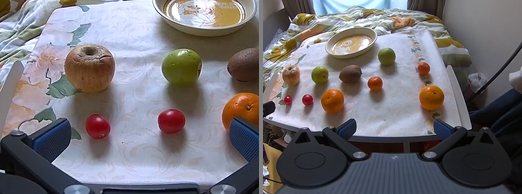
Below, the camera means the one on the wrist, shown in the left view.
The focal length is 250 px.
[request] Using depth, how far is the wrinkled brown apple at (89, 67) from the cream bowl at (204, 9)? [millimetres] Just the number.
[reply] 267
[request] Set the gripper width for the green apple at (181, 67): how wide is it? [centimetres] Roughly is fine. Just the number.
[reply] 5
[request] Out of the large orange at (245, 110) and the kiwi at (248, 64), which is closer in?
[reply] large orange
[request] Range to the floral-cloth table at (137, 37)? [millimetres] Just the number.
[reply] 433
